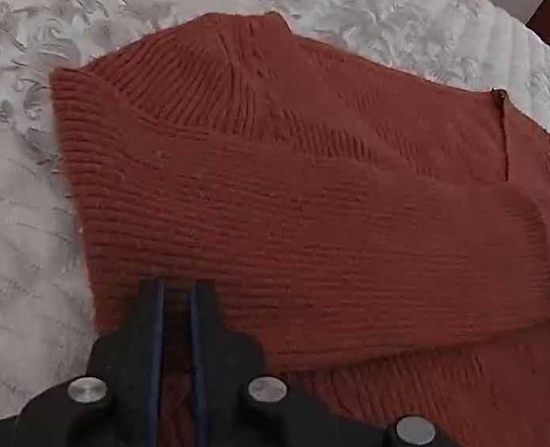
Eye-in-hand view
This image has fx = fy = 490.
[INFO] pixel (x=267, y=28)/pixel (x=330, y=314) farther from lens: pixel (x=267, y=28)
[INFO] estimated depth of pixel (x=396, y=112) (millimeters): 249
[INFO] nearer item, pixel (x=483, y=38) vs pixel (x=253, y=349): pixel (x=253, y=349)
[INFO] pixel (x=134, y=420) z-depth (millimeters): 74
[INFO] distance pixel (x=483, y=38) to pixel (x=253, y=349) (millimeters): 456
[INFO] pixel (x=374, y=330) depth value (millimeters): 148
